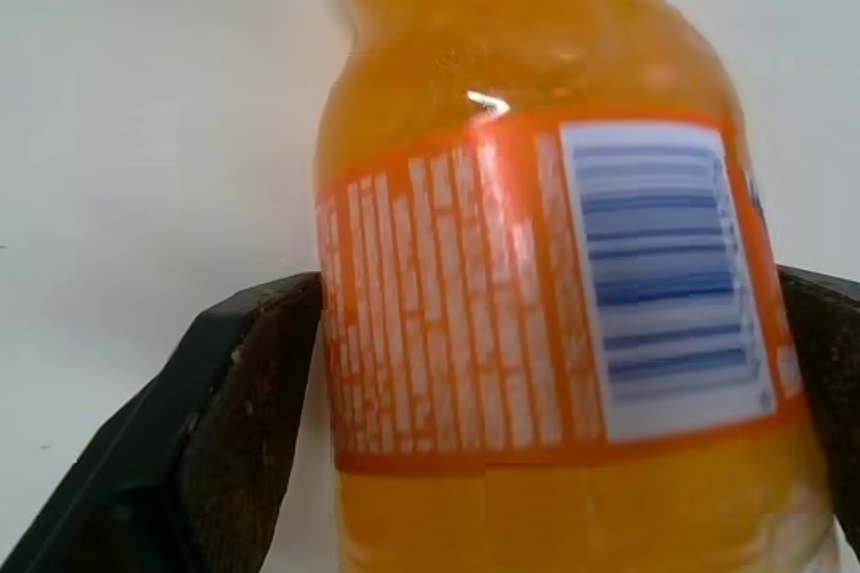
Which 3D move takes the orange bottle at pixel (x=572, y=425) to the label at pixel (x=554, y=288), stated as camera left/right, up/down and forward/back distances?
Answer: 2 mm to the left, 14 mm up, 2 mm forward
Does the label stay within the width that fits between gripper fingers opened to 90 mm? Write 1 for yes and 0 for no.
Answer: 1
